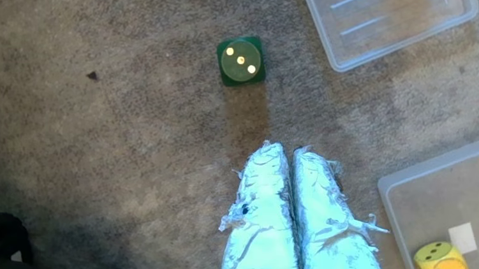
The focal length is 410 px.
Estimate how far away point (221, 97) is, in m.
0.51
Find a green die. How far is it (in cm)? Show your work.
Position in the image: (242, 65)
Endpoints: (237, 38), (244, 83)
Size in the image = √((244 − 237)² + (83 − 38)²) = 46 px
Real size ≈ 4.9 cm
Distance from the camera = focal length × real size ÷ size in the image = 410 × 4.9 ÷ 46 = 43.7 cm
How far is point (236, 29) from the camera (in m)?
0.49
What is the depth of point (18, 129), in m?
0.52
